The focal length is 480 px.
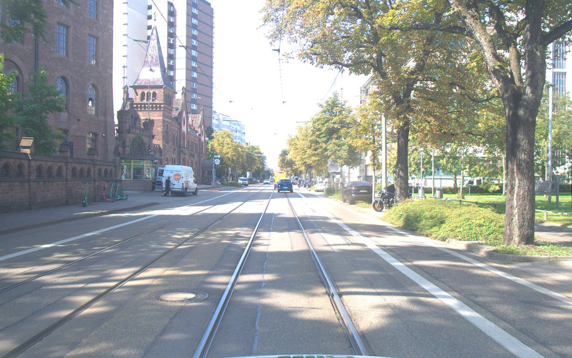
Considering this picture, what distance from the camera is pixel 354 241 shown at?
1180cm

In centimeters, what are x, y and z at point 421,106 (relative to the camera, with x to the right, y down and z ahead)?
(568, -287, 2094)

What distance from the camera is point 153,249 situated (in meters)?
10.1

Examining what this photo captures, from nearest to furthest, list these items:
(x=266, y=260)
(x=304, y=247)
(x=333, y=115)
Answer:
(x=266, y=260)
(x=304, y=247)
(x=333, y=115)

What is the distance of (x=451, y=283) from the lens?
712 cm

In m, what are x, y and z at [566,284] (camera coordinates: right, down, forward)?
(4.39, 1.64, 7.65)

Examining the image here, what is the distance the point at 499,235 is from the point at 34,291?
1092 centimetres

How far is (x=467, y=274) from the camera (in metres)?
7.97

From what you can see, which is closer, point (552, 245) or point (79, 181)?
point (552, 245)

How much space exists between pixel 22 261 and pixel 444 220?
11.3 meters

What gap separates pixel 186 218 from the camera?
58.8ft

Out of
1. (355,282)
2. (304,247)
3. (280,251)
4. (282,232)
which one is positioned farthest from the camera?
(282,232)

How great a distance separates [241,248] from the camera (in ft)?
34.1

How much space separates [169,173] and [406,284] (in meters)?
36.4

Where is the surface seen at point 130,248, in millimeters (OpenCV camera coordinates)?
(-3372, 1462, 10144)

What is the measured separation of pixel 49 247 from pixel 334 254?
6036mm

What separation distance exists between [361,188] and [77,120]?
2261 cm

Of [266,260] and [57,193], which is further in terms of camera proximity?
[57,193]

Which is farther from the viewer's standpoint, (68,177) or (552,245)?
(68,177)

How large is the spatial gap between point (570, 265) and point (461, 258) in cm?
195

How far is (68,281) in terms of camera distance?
680 centimetres

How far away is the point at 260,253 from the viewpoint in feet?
31.8

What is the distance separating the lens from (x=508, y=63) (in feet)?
37.3
